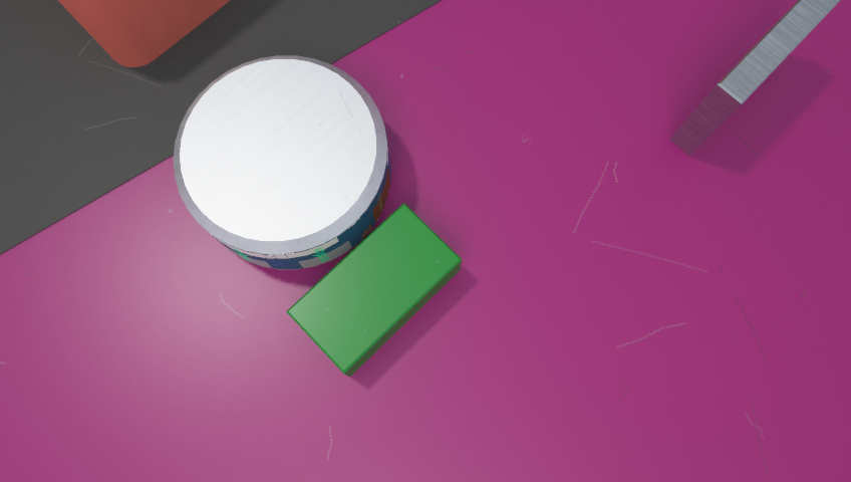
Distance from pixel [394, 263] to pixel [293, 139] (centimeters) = 6
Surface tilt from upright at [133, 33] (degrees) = 0
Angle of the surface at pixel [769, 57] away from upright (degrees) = 90
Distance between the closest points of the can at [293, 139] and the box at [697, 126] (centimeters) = 13
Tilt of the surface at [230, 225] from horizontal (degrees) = 1
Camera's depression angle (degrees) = 75
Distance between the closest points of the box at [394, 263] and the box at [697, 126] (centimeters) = 11
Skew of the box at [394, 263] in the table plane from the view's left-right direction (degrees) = 44
